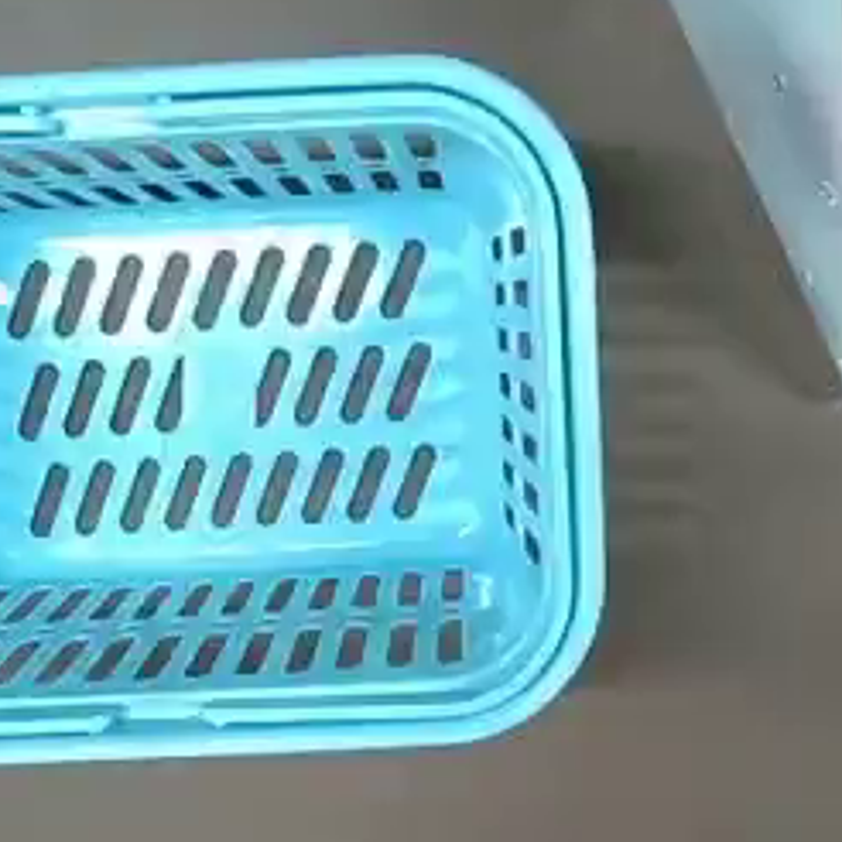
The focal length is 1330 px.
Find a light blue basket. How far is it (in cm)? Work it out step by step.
Location: (114, 87)
Endpoints: (102, 73), (140, 757)
Span in pixels = √((140 - 102)² + (757 - 73)²) = 685 px
Physical span ≈ 23.2 cm
Distance from the camera = focal length × physical span / span in pixels = 1330 × 23.2 / 685 = 45.0 cm
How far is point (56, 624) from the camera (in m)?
0.569
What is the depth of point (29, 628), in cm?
56.5
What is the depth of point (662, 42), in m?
0.596
